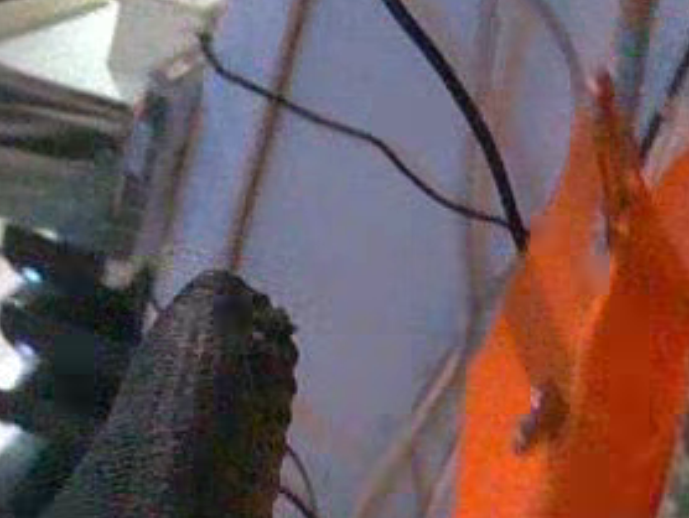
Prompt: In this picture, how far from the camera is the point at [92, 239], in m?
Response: about 0.618 m

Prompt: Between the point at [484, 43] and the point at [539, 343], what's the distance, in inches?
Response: about 6.0 in

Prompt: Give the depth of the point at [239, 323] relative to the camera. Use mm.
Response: about 90 mm

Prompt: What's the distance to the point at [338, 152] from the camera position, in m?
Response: about 0.508 m

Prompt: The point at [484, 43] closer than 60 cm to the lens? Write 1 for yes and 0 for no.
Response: 1

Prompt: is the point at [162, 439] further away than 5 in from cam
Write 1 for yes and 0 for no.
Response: 0

